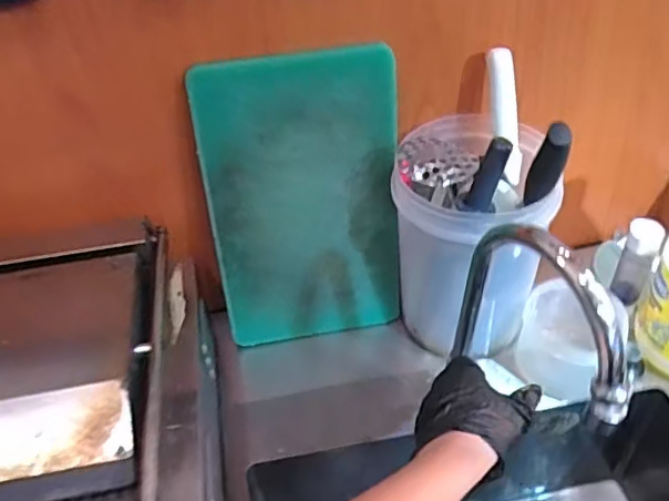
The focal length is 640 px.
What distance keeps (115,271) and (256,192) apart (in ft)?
0.513

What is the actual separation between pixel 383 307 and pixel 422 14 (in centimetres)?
32.8

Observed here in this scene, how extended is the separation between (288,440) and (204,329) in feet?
0.464

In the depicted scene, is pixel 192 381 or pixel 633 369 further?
pixel 633 369

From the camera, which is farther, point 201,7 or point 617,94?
point 617,94

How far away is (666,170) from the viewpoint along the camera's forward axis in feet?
2.580

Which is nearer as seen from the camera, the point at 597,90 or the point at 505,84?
the point at 505,84

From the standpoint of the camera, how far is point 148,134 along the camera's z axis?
0.624m

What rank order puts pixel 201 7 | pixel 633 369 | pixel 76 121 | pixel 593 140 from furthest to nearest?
pixel 593 140 > pixel 633 369 > pixel 76 121 > pixel 201 7

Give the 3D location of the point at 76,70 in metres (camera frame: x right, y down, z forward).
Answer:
(-0.233, -0.163, 0.577)

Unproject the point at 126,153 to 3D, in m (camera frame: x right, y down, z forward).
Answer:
(-0.208, -0.097, 0.638)

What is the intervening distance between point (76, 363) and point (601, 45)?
1.991ft

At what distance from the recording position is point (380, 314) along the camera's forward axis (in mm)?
757

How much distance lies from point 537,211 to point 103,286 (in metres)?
0.401

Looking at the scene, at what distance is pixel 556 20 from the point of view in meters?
0.644

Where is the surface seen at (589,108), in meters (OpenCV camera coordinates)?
(0.287, -0.160, 0.716)

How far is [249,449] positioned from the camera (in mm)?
638

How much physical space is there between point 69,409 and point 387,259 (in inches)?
14.46

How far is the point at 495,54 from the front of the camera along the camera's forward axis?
23.82 inches

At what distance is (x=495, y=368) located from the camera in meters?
0.730

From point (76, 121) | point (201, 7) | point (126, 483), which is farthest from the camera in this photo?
point (76, 121)

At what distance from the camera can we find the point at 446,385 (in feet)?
1.733

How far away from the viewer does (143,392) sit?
49.3 cm
